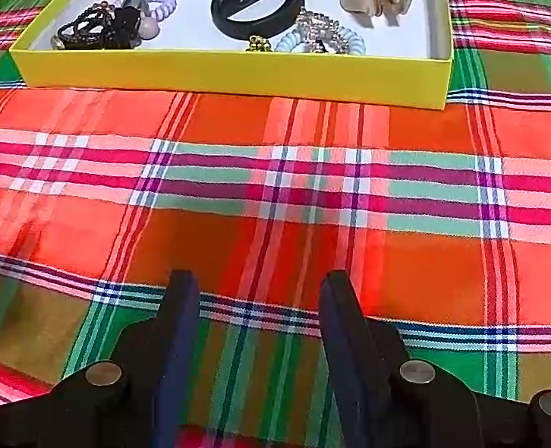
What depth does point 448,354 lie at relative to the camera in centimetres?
16.8

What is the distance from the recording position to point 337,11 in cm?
29.0

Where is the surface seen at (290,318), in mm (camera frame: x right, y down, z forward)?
(6, 38, 183)

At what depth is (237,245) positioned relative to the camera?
0.669 feet

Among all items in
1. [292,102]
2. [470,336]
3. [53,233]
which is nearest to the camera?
[470,336]

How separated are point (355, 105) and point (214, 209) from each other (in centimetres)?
9.6

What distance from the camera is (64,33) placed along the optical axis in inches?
11.50

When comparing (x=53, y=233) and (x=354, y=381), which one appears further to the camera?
(x=53, y=233)

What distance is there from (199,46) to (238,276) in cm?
16.6

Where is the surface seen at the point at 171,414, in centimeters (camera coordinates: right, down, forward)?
(-1.9, 3.7, 8.3)

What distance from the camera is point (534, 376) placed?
0.156 meters

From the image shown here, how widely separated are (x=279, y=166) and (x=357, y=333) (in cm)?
14.1

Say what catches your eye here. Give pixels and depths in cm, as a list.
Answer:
- table (335, 190): 21.4 cm

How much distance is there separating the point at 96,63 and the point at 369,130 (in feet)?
0.544

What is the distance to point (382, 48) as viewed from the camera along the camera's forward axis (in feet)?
0.869

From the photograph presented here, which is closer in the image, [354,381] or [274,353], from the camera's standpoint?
[354,381]

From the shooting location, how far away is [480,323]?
0.172 m

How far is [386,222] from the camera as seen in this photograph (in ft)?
0.663
